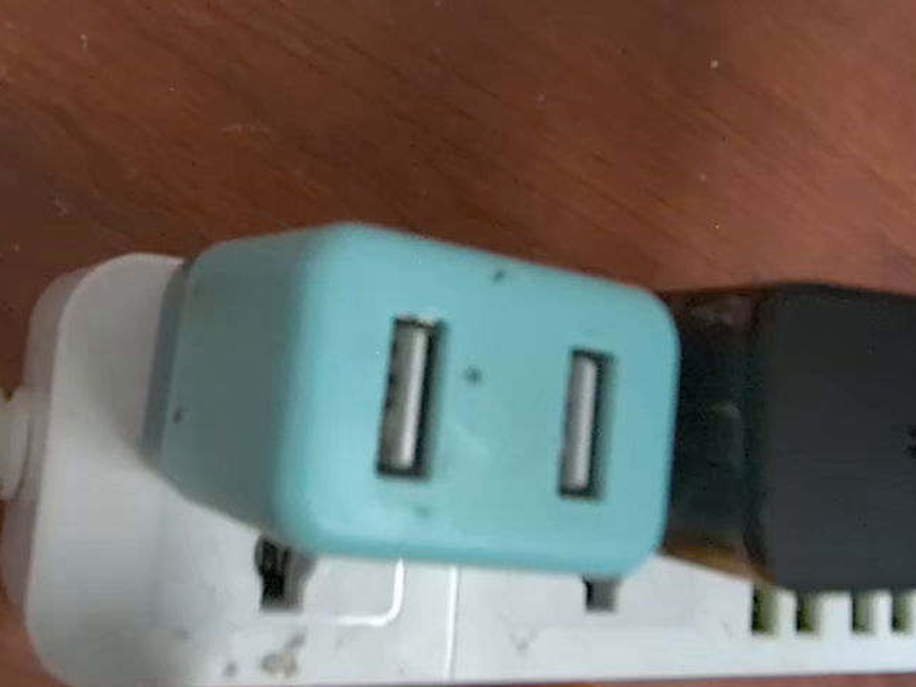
Query: Could you check if the teal charger is to the left or right of the black plug in this image?
Result: left
Query: Which way across the photo must the teal charger be dragged so that it reaches the white power strip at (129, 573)? Answer right or left.
Result: left
Query: On screen, must the black plug move down or up to reach the white power strip?
Result: down
Query: To place the teal charger at the white power strip, would a person move it down or up in the picture?
Result: down
